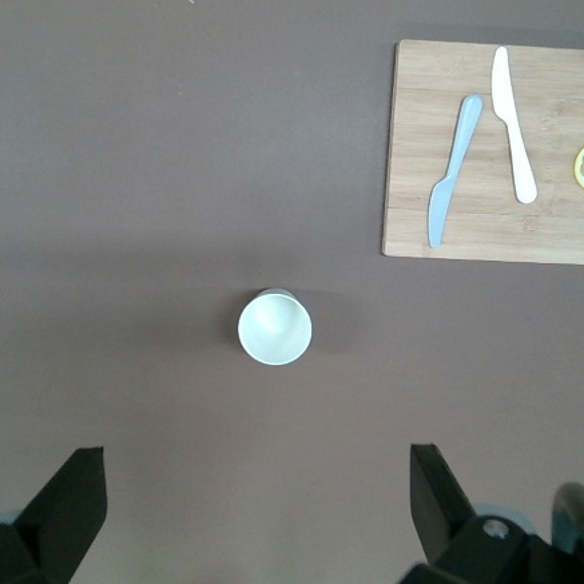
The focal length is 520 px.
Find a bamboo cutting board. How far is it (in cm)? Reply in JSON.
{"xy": [572, 226], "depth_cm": 60.1}
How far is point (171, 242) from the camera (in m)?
0.60
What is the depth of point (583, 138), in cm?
58.5
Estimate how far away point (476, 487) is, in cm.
66.2
